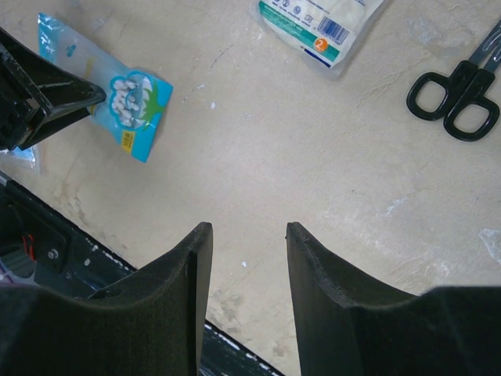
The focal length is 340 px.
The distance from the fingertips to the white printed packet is 18.6 cm.
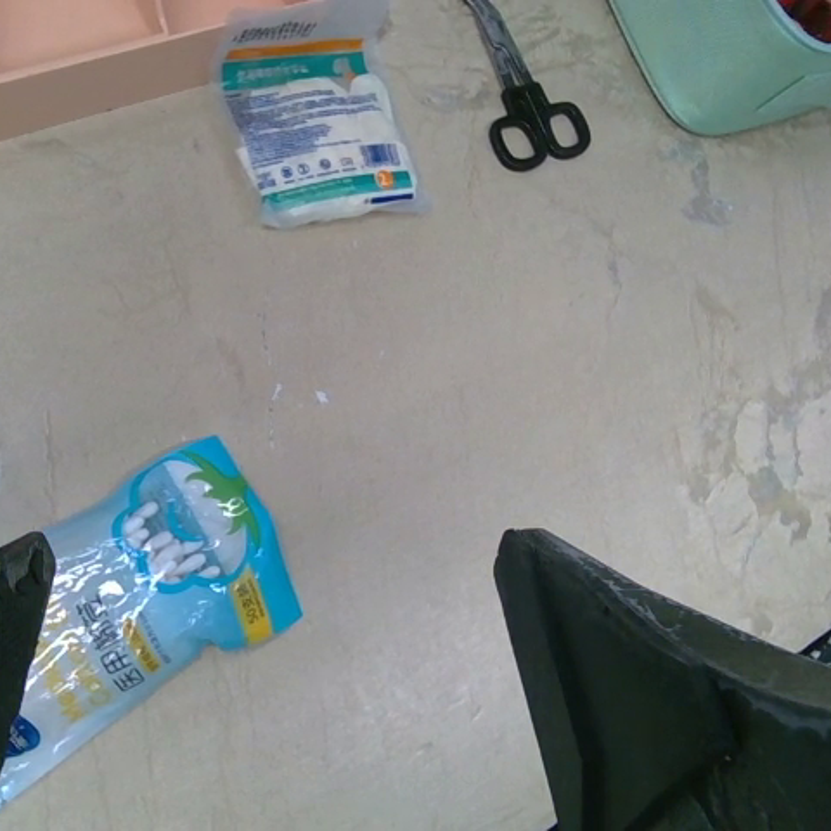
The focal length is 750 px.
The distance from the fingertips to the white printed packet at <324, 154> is 26.3 cm.
